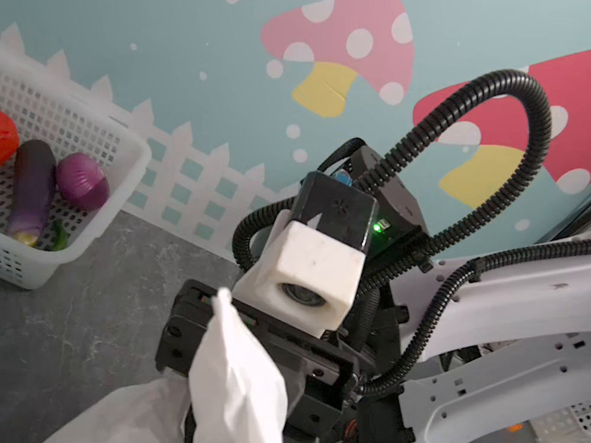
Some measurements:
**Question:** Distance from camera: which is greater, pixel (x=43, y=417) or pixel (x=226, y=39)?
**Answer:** pixel (x=226, y=39)

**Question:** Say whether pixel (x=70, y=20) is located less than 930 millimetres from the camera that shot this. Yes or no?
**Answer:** yes

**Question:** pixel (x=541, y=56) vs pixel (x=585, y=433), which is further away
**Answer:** pixel (x=585, y=433)

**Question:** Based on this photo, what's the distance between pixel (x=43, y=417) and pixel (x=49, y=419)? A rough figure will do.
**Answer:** about 6 millimetres

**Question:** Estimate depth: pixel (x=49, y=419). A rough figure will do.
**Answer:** about 363 millimetres

